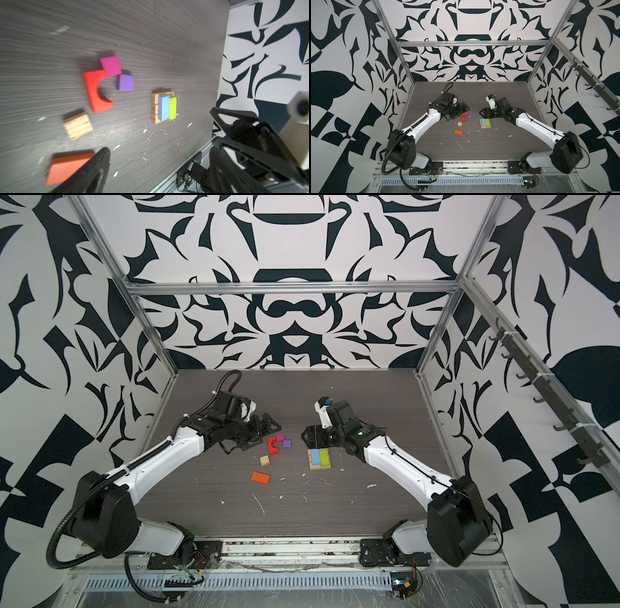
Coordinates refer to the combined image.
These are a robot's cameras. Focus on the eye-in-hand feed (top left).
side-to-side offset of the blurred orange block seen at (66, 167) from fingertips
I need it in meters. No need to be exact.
left: 0.14

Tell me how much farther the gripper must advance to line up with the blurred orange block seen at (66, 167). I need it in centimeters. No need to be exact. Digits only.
4

